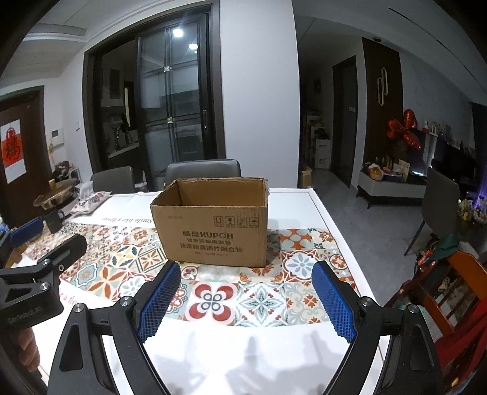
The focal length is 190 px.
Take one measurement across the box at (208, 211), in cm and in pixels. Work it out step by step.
Actual size ≈ 20.5 cm
Edge pixels: (207, 264), (209, 178)
Size in pixels = √((209 − 207)² + (264 − 178)²) = 86 px
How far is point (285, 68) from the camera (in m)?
1.10
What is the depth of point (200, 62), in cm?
115.8
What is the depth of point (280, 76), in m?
1.14
